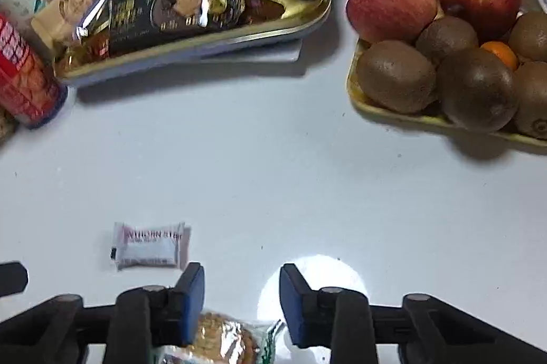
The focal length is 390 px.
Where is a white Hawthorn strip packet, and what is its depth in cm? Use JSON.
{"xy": [162, 247], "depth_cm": 28.7}
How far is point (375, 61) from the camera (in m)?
0.267
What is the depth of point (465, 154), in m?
0.261
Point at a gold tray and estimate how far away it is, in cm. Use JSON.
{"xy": [432, 118], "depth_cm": 26.6}
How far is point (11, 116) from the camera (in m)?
0.438
